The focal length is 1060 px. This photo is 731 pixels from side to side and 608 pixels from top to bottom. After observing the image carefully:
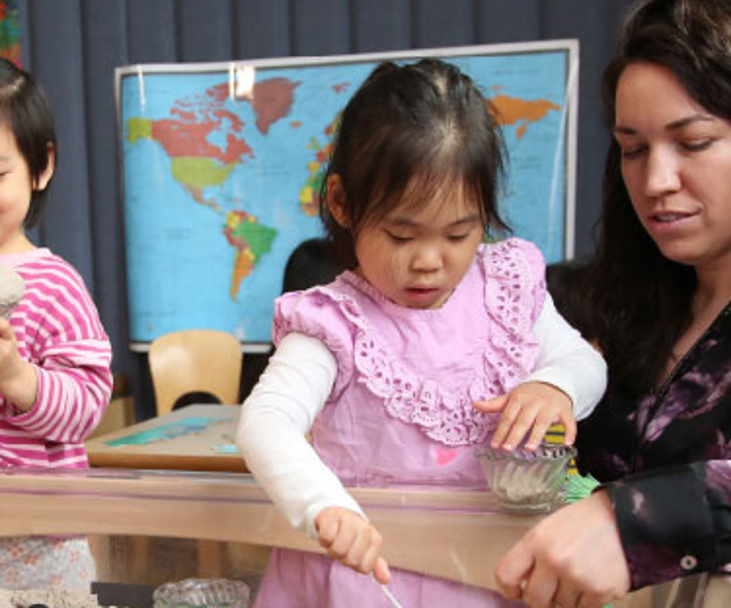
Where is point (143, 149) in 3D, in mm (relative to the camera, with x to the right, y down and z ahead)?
(-843, -586, 4029)

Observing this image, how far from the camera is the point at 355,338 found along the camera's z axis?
4.19 feet

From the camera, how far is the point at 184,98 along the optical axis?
3985 millimetres

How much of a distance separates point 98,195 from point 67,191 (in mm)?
119

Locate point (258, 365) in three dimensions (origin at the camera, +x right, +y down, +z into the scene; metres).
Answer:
(-0.40, 0.23, 3.92)

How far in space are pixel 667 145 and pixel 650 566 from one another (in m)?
0.47

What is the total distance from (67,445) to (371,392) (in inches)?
21.3

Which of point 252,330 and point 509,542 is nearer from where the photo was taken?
point 509,542

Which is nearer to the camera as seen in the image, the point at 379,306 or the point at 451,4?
the point at 379,306

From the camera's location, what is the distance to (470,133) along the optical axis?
120cm

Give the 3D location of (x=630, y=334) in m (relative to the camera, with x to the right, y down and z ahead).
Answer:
(0.32, 0.04, 1.29)

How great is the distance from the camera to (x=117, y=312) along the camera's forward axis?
4145mm

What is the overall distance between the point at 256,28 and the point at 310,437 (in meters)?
2.93

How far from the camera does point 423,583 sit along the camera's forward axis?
39.4 inches

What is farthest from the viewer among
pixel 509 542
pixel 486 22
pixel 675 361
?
pixel 486 22

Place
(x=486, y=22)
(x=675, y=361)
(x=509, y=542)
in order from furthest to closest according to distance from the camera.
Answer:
1. (x=486, y=22)
2. (x=675, y=361)
3. (x=509, y=542)

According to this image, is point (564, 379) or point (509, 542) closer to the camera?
point (509, 542)

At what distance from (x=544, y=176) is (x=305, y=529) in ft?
9.32

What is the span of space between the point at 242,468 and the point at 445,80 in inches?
19.6

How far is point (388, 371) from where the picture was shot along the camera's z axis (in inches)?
50.3

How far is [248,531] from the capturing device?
1098mm

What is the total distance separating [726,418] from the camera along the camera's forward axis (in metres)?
1.12

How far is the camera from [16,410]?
1476 millimetres
